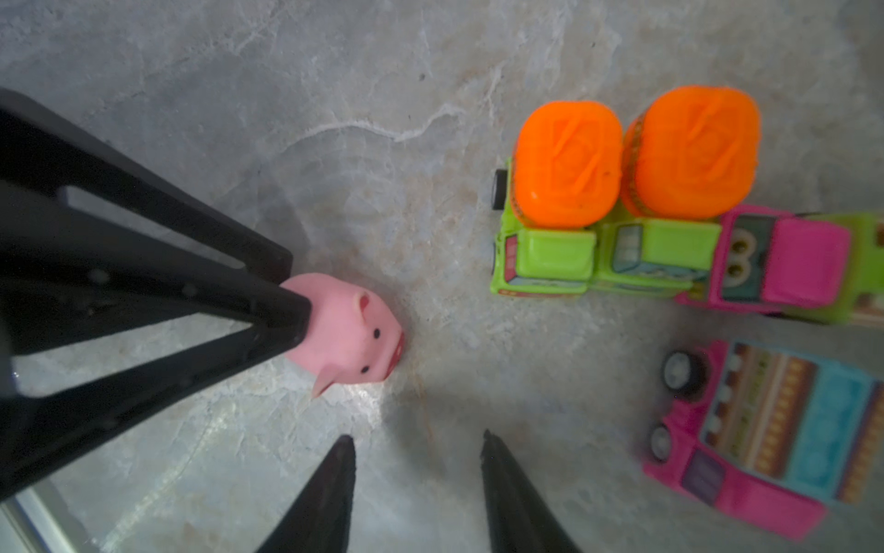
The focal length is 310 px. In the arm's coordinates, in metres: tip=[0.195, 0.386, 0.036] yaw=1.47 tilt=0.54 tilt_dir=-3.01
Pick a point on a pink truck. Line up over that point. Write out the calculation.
Pink truck: at (781, 256)
Spot straight below the gripper: (423, 423)
Gap right in the picture ≈ 0.093 m
Gap up in the picture ≈ 0.054 m
Picture right, in the arm's axes = (cos(yaw), sin(yaw)) = (cos(1.47), sin(1.47)) = (0.101, 0.995)
Picture up, in the arm's axes = (-sin(yaw), cos(yaw)) = (-0.995, 0.101)
Move = gap right × picture right + gap up × picture up = 0.093 × (0.101, 0.995) + 0.054 × (-0.995, 0.101) = (-0.044, 0.098) m
Target = tip + move = (0.195, 0.386) + (-0.044, 0.098) = (0.151, 0.484) m
Length of the move = √((-0.044)² + 0.098²) = 0.107 m
Lined up to begin with (within 0.02 m)? 0.107 ≥ 0.02, so no
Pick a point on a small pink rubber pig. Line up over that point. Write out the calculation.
Small pink rubber pig: at (348, 350)
Spot straight below the gripper: (423, 423)
Gap right in the picture ≈ -0.019 m
Gap up in the picture ≈ 0.029 m
Picture right, in the arm's axes = (cos(yaw), sin(yaw)) = (cos(1.47), sin(1.47)) = (0.101, 0.995)
Picture up, in the arm's axes = (-sin(yaw), cos(yaw)) = (-0.995, 0.101)
Move = gap right × picture right + gap up × picture up = -0.019 × (0.101, 0.995) + 0.029 × (-0.995, 0.101) = (-0.031, -0.016) m
Target = tip + move = (0.195, 0.386) + (-0.031, -0.016) = (0.164, 0.370) m
Length of the move = √((-0.031)² + (-0.016)²) = 0.035 m
Lined up to begin with (within 0.02 m)? 0.035 ≥ 0.02, so no
